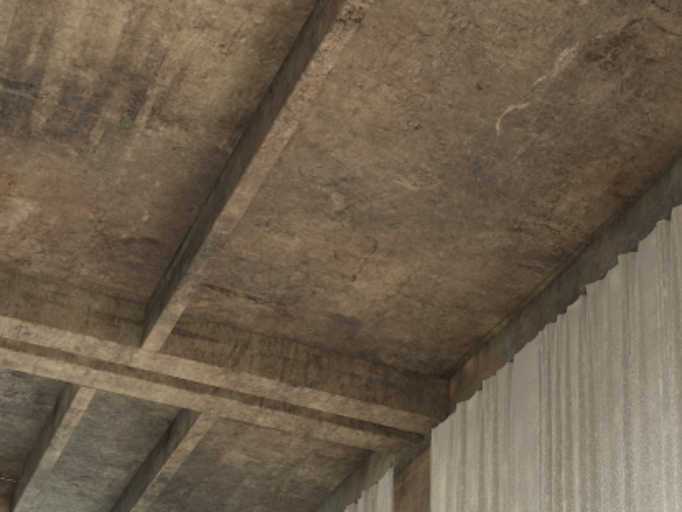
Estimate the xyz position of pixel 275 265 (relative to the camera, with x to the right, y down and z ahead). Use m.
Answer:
(-0.66, 0.11, 14.92)

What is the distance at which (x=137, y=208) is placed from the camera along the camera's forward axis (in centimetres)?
1420

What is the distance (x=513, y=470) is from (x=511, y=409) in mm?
689

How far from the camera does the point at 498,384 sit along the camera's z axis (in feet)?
49.3

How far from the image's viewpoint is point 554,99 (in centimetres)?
1255

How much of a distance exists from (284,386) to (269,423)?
97 centimetres

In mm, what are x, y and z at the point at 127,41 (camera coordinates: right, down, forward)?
(-1733, -1709, 12253)

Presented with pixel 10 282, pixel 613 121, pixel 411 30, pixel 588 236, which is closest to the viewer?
pixel 411 30

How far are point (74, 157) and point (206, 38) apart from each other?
2131 mm

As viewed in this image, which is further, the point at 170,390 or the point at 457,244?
the point at 170,390

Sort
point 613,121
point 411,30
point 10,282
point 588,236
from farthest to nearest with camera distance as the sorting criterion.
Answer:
1. point 10,282
2. point 588,236
3. point 613,121
4. point 411,30

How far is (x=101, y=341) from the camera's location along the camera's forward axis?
15315 millimetres

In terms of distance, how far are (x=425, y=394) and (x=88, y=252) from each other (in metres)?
4.20

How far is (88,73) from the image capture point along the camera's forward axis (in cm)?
1260

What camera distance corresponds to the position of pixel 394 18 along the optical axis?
38.9 ft

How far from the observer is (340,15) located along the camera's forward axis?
435 inches

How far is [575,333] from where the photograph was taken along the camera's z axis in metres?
13.7

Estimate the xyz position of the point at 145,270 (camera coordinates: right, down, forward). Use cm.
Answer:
(-201, 17, 1513)

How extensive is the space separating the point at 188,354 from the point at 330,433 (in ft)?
7.27

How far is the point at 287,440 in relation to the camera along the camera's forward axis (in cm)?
1832

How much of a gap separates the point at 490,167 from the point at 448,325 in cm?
282

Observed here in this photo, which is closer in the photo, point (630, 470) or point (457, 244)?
point (630, 470)

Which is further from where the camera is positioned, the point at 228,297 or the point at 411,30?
the point at 228,297
